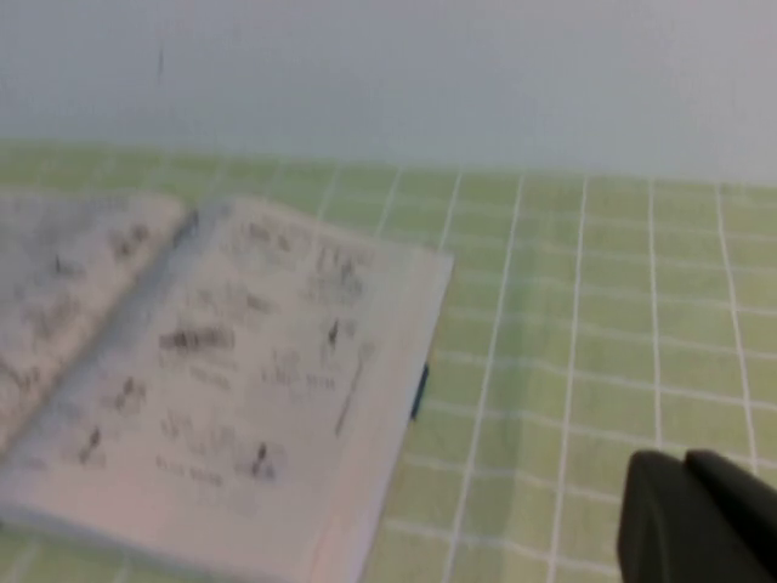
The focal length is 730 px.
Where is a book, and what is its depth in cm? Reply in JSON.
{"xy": [220, 440], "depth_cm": 38.7}
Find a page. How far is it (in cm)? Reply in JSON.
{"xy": [74, 254], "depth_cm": 48.1}
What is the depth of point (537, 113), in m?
0.536
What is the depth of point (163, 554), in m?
0.343
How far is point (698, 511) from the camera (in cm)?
9.5
